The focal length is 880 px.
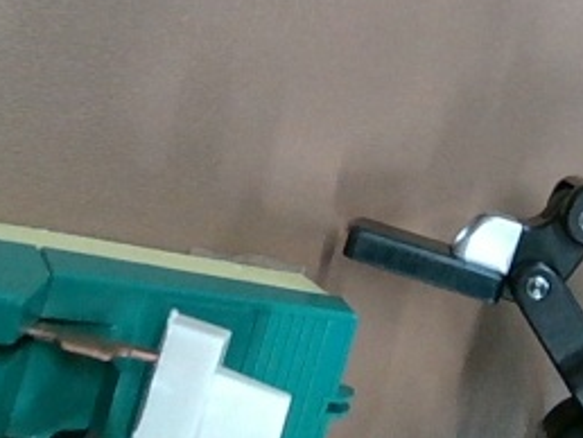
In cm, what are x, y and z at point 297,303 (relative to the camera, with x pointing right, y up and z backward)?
(0.2, -1.8, -19.0)

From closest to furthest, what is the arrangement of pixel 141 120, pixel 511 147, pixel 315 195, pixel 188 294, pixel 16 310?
pixel 16 310 → pixel 188 294 → pixel 141 120 → pixel 315 195 → pixel 511 147

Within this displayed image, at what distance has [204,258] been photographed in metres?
0.21

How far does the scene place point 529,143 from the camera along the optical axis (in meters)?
0.24

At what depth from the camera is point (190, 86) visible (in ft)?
0.65

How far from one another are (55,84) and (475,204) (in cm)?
11.5

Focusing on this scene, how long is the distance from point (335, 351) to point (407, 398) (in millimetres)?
60

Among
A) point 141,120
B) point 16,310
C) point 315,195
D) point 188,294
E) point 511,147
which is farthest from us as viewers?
point 511,147

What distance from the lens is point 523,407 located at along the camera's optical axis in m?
0.27

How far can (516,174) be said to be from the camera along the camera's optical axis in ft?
0.80

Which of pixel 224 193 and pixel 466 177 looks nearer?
pixel 224 193

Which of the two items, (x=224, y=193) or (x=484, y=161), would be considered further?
(x=484, y=161)

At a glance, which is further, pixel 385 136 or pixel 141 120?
pixel 385 136

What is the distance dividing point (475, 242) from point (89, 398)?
9.1 cm

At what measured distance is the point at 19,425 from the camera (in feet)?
0.54

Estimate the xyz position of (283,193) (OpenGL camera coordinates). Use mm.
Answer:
(-1, 7, -215)

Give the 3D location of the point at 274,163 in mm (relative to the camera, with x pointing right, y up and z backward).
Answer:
(-4, 13, -212)

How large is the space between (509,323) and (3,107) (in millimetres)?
150

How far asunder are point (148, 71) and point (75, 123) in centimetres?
1.9

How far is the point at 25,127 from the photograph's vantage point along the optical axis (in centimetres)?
18.8

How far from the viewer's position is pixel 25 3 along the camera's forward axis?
0.18 meters

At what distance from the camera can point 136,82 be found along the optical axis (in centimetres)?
19.4

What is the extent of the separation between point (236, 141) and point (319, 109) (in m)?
0.02
